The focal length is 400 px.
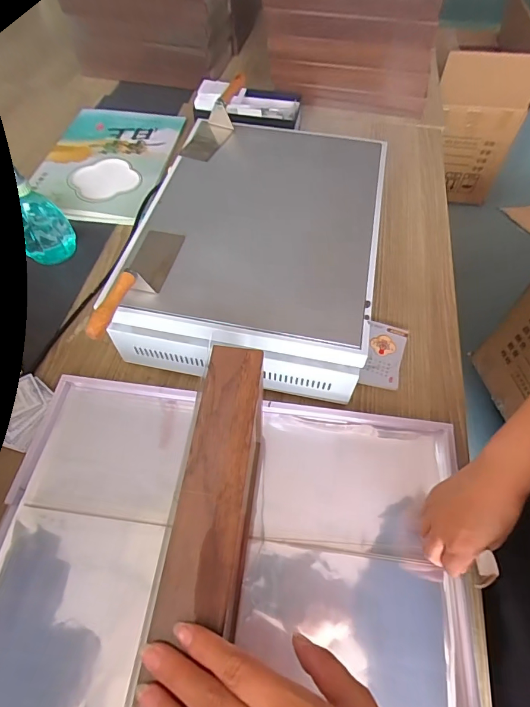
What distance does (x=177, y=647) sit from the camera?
23.5cm

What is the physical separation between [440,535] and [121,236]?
0.65 m

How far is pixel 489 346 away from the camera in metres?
1.14

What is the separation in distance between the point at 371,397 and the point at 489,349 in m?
0.76

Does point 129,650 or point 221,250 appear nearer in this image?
point 129,650

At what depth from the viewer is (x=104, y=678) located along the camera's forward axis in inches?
15.18

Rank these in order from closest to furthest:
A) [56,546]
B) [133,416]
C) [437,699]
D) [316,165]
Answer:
[437,699], [56,546], [133,416], [316,165]

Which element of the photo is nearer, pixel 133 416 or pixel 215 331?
pixel 215 331

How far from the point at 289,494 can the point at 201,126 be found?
1.876 ft

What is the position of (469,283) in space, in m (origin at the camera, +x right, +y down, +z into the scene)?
(0.645, -0.222, 1.277)

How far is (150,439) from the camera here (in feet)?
1.70

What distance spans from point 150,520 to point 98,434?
0.13 metres

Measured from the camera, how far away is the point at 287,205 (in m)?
0.55

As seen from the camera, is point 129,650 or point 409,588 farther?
point 409,588

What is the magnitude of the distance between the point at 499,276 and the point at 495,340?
264mm

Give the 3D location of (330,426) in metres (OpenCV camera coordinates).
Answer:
(0.083, 0.093, 0.512)

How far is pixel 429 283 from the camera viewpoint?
2.191 ft

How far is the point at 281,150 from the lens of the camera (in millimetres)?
603

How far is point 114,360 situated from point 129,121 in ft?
1.85

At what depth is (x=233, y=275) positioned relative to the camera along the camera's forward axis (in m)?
0.50

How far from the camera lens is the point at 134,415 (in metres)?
0.53

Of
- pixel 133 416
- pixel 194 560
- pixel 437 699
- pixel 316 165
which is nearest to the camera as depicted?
pixel 194 560

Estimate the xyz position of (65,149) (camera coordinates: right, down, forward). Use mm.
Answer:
(-389, -397, 787)
